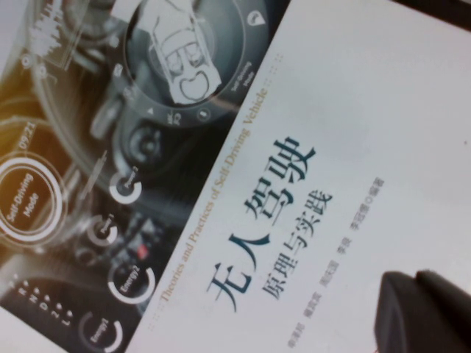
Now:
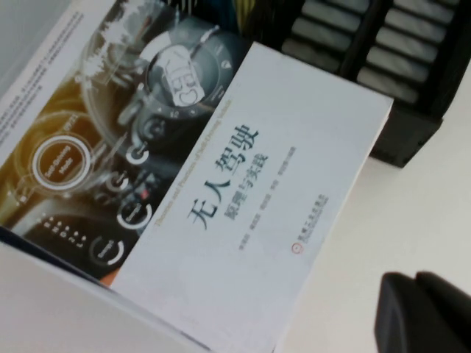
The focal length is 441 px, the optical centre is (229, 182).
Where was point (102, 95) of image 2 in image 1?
[63, 88]
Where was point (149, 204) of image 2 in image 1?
[149, 268]
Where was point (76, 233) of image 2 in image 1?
[59, 306]
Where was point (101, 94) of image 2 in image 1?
[61, 86]
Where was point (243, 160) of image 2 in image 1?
[289, 201]
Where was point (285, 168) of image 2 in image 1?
[364, 216]
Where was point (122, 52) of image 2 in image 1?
[84, 8]
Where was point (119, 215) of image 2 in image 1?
[111, 282]
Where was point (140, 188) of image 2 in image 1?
[135, 242]
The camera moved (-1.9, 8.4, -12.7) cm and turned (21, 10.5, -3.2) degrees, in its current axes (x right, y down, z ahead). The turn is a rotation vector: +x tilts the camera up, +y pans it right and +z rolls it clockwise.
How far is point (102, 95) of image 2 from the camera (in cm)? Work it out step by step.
Same point in image 1: (63, 88)
Lens distortion: small
Without the rotation = (63, 88) rotated by (-21, -10.5, 3.2) degrees = (-33, 239)
Parallax in y = 239 - 95 = 144 px
Pixels from centre = 239 - 182 = 57 px
Depth = (focal length * move down - pixels from centre * move ahead) / parallax = (441 * 8.4 - 57 * (-12.7)) / 144 = (3704.4 - (-723.9)) / 144 = 4428.3 / 144 = 30.8 cm
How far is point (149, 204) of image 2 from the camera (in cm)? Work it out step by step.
Same point in image 1: (149, 268)
Lens distortion: small
Without the rotation = (149, 268) rotated by (-21, -10.5, 3.2) degrees = (29, 461)
Parallax in y = 461 - 204 = 257 px
Pixels from centre = 461 - 182 = 279 px
Depth = (focal length * move down - pixels from centre * move ahead) / parallax = (441 * 8.4 - 279 * (-12.7)) / 257 = (3704.4 - (-3543.3)) / 257 = 7247.7 / 257 = 28.2 cm
